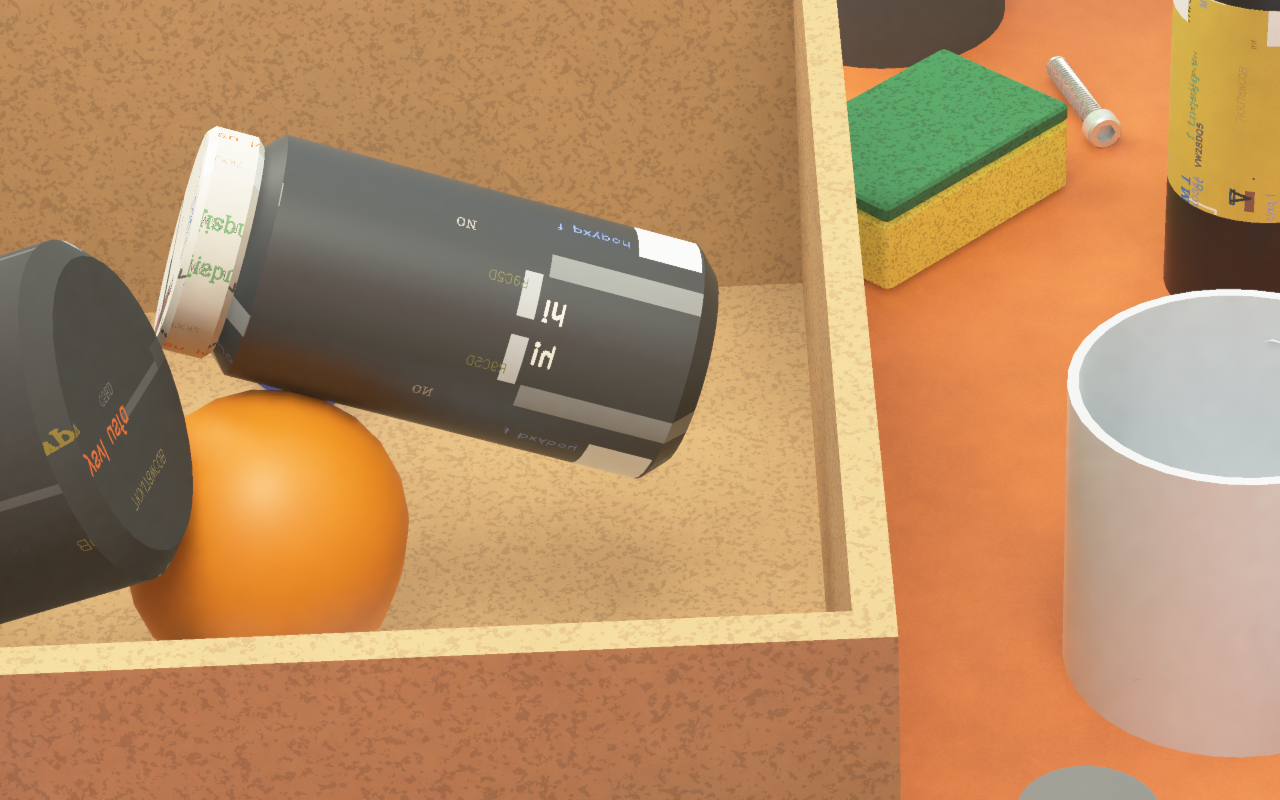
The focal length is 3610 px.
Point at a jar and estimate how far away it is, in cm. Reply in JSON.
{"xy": [438, 302], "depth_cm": 93.0}
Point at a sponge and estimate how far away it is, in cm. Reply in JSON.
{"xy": [947, 160], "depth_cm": 117.7}
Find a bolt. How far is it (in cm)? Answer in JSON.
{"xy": [1085, 105], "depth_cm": 124.7}
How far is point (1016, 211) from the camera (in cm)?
120.5
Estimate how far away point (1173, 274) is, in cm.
115.9
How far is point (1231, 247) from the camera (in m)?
1.132
